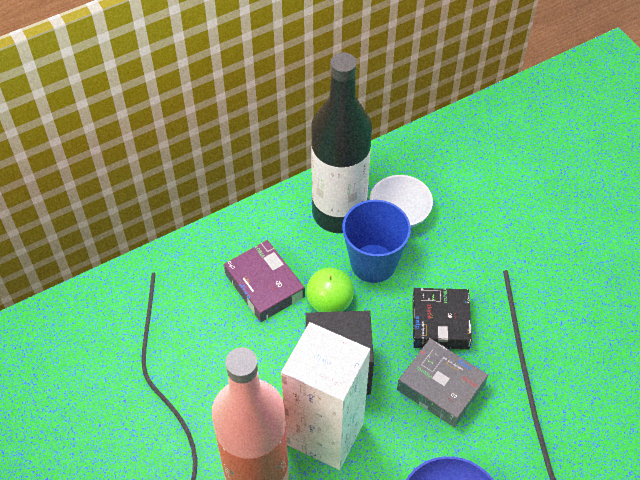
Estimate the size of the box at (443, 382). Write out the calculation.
True span: about 8.8 cm
Edges: (412, 362), (472, 401)
Apparent span = sqrt((472 - 412)^2 + (401 - 362)^2) = 72 px
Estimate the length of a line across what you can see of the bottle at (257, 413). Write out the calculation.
True span: about 7.4 cm
Edges: (212, 417), (284, 412)
Apparent span = sqrt((284 - 212)^2 + (417 - 412)^2) = 72 px
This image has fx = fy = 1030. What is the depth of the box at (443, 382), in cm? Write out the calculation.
Depth = focal length * true span / apparent span = 1030 * 8.8 / 72 = 125.9 cm
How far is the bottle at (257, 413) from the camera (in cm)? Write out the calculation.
Depth = focal length * true span / apparent span = 1030 * 7.4 / 72 = 105.9 cm
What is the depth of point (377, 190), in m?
1.44
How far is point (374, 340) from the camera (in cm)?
133.7
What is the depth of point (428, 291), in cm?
134.7
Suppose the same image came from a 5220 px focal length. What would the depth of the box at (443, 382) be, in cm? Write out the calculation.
Depth = focal length * true span / apparent span = 5220 * 8.8 / 72 = 638.0 cm
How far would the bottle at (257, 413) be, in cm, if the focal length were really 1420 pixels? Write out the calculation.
Depth = focal length * true span / apparent span = 1420 * 7.4 / 72 = 145.9 cm
